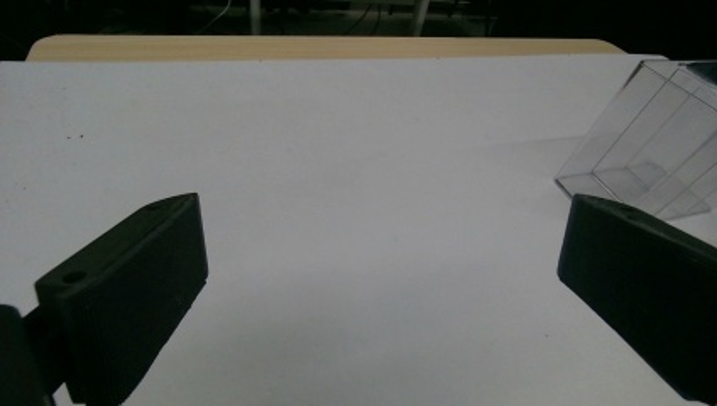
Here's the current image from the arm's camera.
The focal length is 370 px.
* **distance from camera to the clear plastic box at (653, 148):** 251 mm
